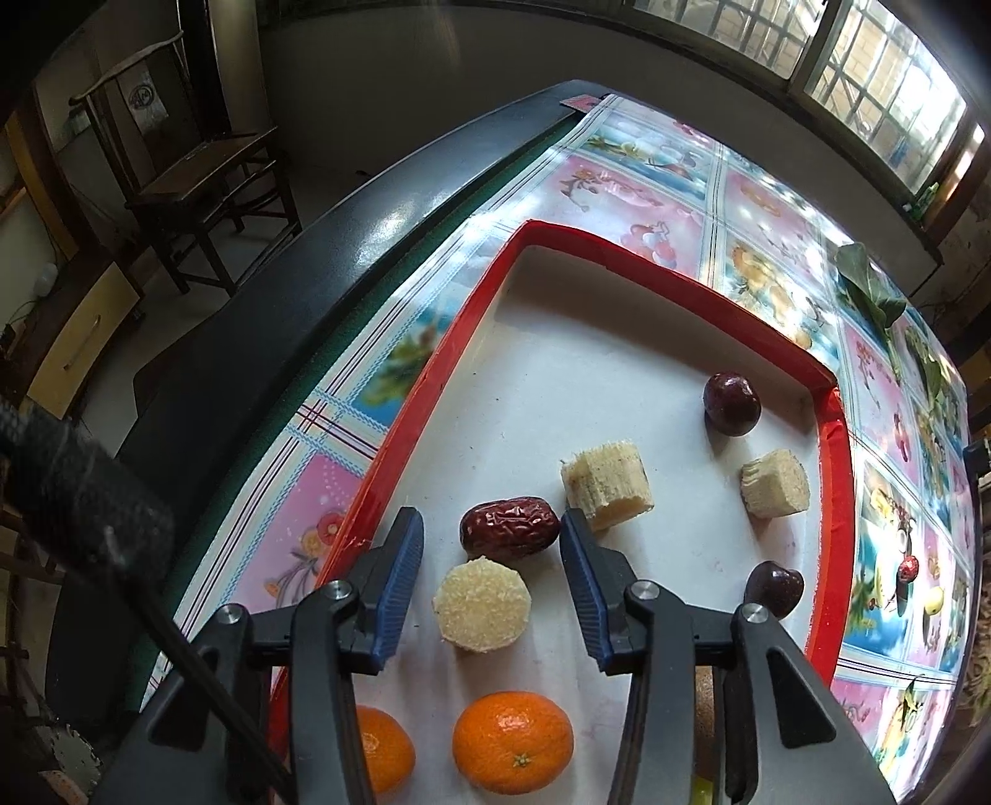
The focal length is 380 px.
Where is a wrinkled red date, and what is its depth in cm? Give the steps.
Location: (518, 526)
Edges: (460, 537), (558, 521)
Span in the image = √((558 - 460)² + (537 - 521)²) = 99 px
Real span ≈ 3.1 cm
Distance = focal length · real span / span in the image = 380 · 3.1 / 99 = 11.9 cm
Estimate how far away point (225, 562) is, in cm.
11.3
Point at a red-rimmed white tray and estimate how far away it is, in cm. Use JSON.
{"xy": [580, 345], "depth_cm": 16.8}
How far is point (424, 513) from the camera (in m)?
0.129
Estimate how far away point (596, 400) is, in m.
0.157
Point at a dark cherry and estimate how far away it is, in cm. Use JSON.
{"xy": [731, 400], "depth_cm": 14.3}
